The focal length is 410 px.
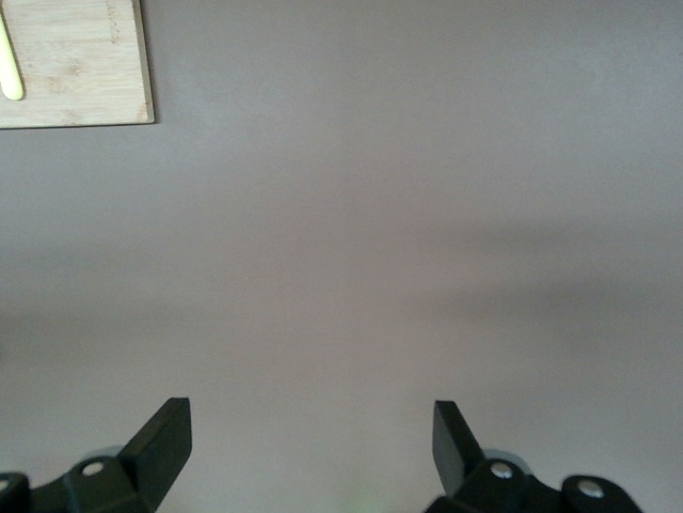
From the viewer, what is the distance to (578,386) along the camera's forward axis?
0.564 metres

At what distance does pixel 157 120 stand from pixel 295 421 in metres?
0.453

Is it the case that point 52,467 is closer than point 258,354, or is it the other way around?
point 258,354

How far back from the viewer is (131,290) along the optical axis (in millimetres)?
570

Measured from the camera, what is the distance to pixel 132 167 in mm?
527

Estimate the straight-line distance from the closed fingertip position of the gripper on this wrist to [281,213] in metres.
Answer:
0.391

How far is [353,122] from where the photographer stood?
19.59 inches

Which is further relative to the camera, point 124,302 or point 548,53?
point 124,302

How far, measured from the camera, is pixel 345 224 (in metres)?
0.529

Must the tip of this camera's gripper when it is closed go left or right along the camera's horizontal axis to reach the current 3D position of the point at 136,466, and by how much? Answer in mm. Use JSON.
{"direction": "left", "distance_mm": 46}

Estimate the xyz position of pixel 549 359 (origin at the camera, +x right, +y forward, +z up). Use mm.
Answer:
(278, 557, -138)

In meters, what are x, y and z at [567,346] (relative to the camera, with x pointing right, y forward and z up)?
(0.299, 0.551, -0.119)

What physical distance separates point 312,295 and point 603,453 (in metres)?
0.477

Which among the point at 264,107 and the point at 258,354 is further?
the point at 258,354

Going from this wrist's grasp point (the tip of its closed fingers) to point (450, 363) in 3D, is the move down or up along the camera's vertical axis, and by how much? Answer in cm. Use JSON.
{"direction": "down", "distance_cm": 8.6}

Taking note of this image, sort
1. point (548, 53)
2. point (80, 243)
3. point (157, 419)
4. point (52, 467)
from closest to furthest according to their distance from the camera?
point (157, 419), point (548, 53), point (80, 243), point (52, 467)

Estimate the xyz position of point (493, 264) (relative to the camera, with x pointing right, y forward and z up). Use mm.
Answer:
(192, 530, -8)

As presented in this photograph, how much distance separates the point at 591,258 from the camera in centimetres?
51.9

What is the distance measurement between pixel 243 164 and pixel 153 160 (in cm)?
11.8

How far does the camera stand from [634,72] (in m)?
0.464

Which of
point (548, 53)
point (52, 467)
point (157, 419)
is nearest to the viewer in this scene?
point (157, 419)

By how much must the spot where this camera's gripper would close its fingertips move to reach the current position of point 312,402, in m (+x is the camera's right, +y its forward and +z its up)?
(-0.036, 0.434, -0.149)

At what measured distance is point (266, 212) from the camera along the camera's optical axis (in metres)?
0.531

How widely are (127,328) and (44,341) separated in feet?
0.437

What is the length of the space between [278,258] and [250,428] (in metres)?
0.269

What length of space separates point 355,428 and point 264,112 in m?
0.452

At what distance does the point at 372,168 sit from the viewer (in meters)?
0.510
